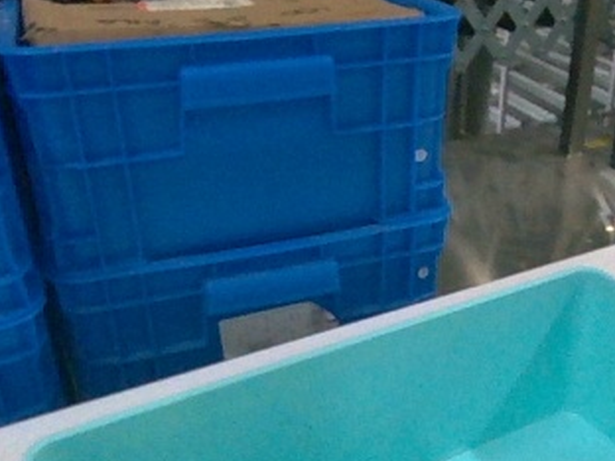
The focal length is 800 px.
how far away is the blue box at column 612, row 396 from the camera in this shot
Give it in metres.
0.437 m
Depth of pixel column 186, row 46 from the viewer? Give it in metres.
0.530 m
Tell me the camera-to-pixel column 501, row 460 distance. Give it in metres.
0.437 m
